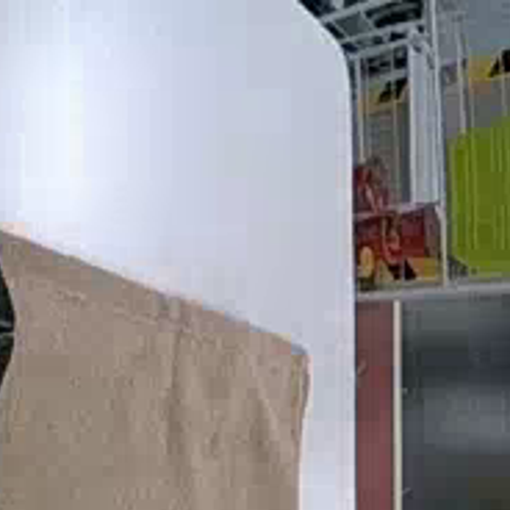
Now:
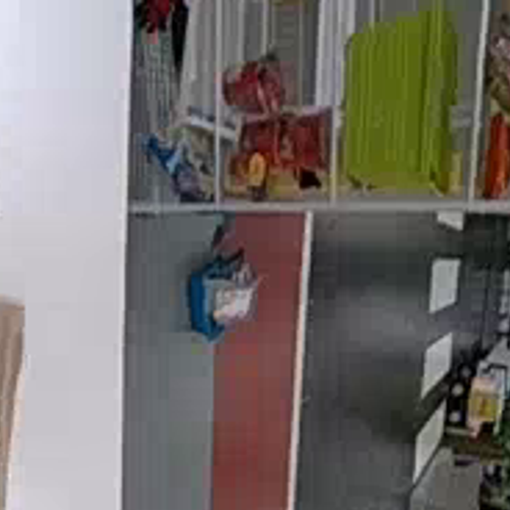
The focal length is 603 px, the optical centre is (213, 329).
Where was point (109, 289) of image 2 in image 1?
[347, 344]
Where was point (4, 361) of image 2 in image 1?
[295, 395]
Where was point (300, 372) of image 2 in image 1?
[399, 465]
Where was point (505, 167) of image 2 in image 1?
out of view
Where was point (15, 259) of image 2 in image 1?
[299, 315]
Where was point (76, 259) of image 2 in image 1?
[329, 317]
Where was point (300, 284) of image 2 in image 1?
[393, 374]
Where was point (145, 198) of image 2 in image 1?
hidden
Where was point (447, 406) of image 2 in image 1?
out of view
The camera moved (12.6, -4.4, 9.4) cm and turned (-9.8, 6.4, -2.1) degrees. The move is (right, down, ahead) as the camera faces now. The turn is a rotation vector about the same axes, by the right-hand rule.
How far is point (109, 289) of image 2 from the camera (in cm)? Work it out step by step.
Match in image 1: (347, 344)
Lens distortion: small
With the camera's turn undone = (347, 344) rotated by (9.8, -6.4, 2.1) degrees = (280, 244)
Parallax in x = 280 - 109 = 171 px
Pixels from centre = 280 - 213 = 67 px
Depth = (focal length × move right - pixels from centre × move ahead) / parallax = (603 × 12.6 - 67 × 9.4) / 171 = (7597.8 - 629.8) / 171 = 6968 / 171 = 40.7 cm
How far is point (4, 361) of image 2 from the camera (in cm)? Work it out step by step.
Match in image 1: (295, 395)
Lens distortion: small
With the camera's turn undone = (295, 395) rotated by (9.8, -6.4, 2.1) degrees = (226, 293)
Parallax in x = 226 - 4 = 222 px
Pixels from centre = 226 - 213 = 13 px
Depth = (focal length × move right - pixels from centre × move ahead) / parallax = (603 × 12.6 - 13 × 9.4) / 222 = (7597.8 - 122.2) / 222 = 7475.6 / 222 = 33.7 cm
